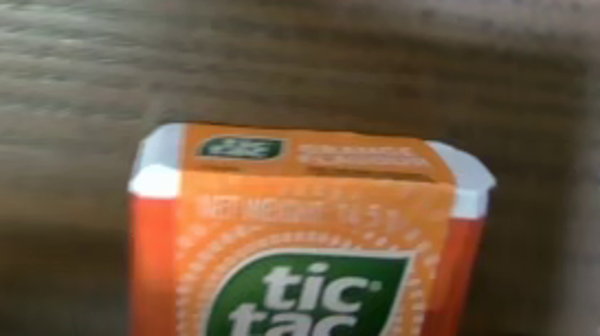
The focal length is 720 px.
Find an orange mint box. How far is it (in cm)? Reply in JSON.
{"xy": [306, 229], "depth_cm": 7.8}
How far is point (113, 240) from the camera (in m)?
0.09
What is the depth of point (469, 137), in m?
0.09
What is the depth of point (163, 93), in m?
0.09
